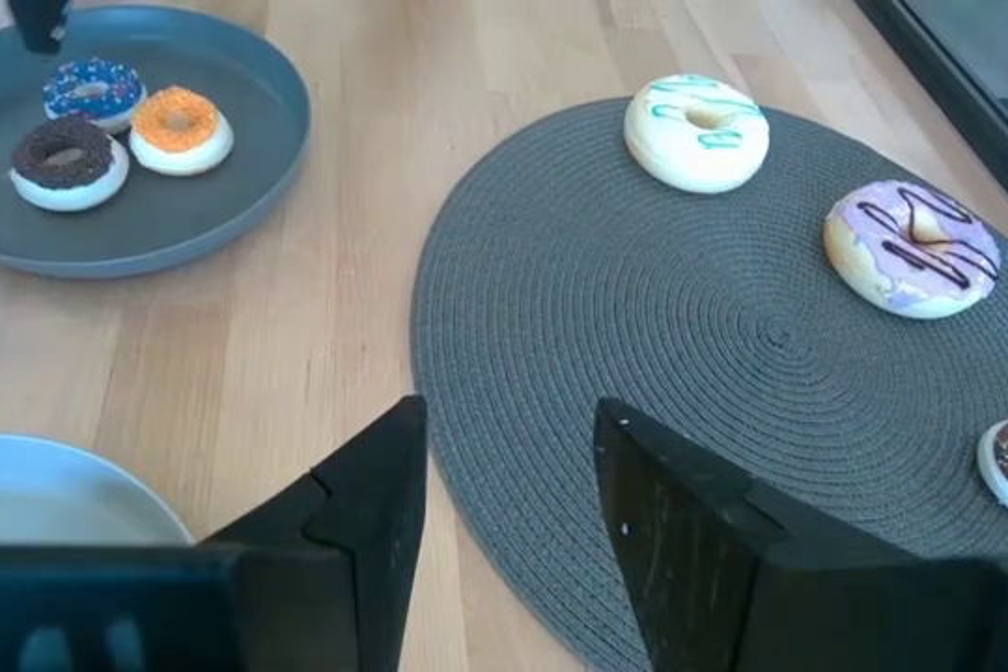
A gripper sweeps horizontally across the image from the left edge to the right edge. Which does it pass first, the white donut near [697, 129] or the orange mini donut near [183, 139]?
the orange mini donut

Would it be a mistake to describe the orange mini donut near [183, 139] as being to the left of the white donut near [697, 129] in this photo?
no

